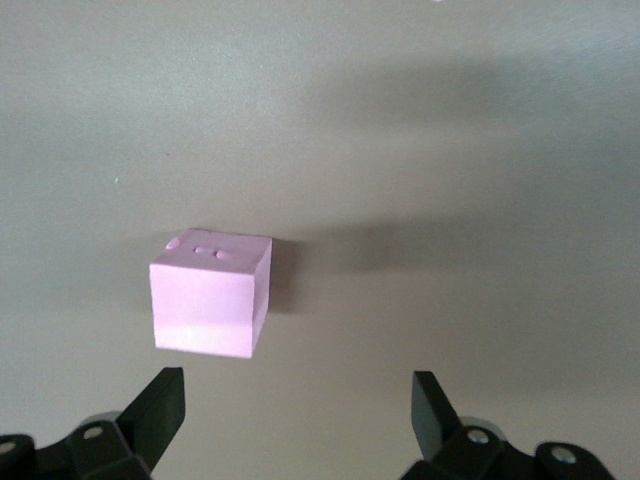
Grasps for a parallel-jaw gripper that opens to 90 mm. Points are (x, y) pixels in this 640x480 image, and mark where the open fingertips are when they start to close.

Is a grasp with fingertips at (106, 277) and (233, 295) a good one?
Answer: No

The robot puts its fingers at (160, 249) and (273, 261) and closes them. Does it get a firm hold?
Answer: Yes

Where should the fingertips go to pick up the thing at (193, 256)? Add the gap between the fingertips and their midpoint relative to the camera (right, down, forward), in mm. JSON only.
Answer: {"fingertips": [[157, 252], [271, 323]], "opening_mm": 90, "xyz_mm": [-72, 30, 262]}

